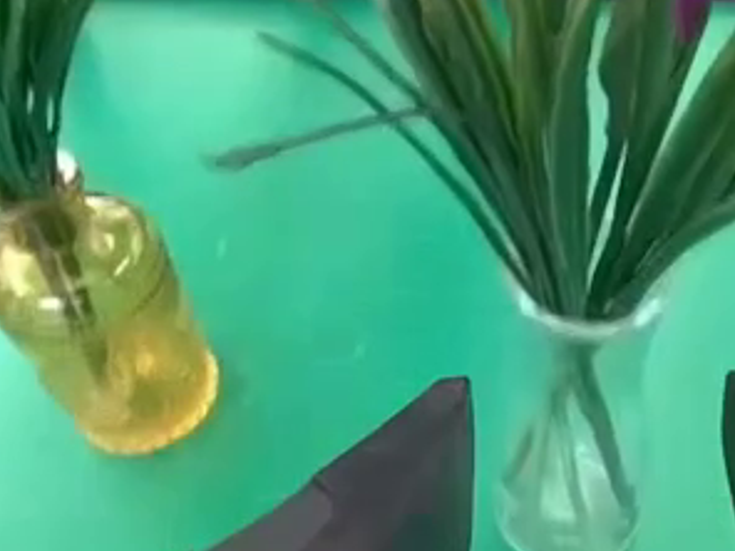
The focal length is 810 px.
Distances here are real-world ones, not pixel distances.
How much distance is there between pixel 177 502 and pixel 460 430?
0.940 feet

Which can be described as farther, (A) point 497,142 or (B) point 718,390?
(B) point 718,390

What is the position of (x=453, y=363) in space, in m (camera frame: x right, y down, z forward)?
(0.041, 0.041, 0.376)

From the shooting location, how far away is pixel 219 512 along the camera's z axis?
13.64 inches

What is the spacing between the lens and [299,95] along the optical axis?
20.74 inches

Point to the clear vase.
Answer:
(572,457)

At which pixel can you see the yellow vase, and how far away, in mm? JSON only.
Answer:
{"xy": [103, 336], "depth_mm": 318}

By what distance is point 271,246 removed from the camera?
0.443 m

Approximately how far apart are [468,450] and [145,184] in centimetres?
42.2

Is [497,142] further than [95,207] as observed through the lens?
No

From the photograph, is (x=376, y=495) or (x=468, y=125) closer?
(x=376, y=495)

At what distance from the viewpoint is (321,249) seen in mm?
437

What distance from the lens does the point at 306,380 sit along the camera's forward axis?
383 millimetres

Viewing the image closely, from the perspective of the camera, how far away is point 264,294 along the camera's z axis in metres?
0.422

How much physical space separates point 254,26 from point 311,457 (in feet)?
1.129

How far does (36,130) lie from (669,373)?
266 millimetres

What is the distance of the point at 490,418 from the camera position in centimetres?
35.3

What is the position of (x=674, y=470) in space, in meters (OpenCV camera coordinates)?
(0.128, 0.082, 0.321)

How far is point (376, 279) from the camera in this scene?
417 mm
